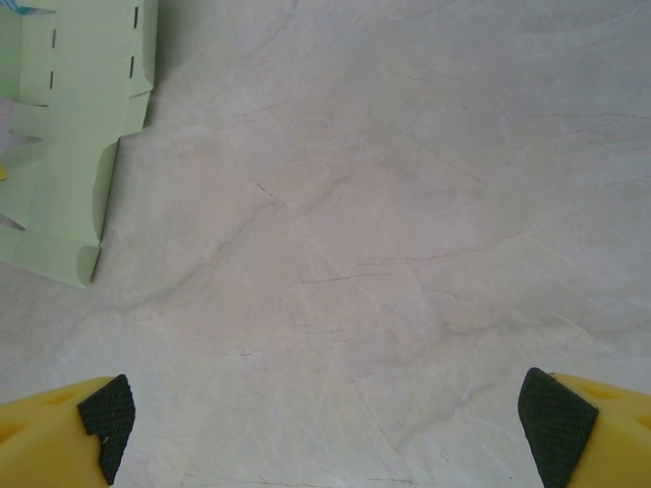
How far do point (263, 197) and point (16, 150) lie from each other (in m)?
0.385

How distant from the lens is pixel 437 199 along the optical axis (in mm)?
219

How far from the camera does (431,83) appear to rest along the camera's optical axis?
0.749 ft

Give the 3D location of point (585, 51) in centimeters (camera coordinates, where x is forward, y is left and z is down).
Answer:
(19.2, -12.8, -9.4)

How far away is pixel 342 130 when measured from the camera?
25.3 cm

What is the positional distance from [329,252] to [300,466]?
0.428 feet

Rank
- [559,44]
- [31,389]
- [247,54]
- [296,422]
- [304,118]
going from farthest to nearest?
[31,389]
[247,54]
[304,118]
[296,422]
[559,44]

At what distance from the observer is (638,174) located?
176mm

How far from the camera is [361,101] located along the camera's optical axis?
0.249m

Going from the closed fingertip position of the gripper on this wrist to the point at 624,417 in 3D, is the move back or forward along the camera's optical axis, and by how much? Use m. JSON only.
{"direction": "back", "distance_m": 0.025}

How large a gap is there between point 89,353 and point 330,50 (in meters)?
0.325

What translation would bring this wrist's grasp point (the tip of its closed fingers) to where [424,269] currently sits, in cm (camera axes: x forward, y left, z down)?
(12.5, -5.5, -2.2)

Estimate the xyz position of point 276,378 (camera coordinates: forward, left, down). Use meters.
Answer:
(0.256, 0.029, 0.085)

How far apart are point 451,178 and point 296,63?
140 millimetres

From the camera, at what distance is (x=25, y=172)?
45.4cm

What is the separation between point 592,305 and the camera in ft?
0.586

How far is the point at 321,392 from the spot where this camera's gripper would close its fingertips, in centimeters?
15.6

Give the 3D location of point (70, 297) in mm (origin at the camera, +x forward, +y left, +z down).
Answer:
(380, 240, 50)

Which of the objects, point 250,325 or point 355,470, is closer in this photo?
point 355,470

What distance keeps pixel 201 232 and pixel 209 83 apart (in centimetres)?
12.1

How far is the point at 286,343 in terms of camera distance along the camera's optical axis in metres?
0.255

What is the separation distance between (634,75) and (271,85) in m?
0.211

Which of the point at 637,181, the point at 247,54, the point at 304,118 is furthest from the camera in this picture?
the point at 247,54

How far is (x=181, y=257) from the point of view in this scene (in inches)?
12.27

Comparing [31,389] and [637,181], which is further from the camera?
[31,389]

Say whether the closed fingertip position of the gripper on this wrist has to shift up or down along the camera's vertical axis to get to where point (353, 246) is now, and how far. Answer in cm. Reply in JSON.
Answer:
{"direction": "up", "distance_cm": 3.4}

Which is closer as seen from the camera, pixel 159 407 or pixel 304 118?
pixel 304 118
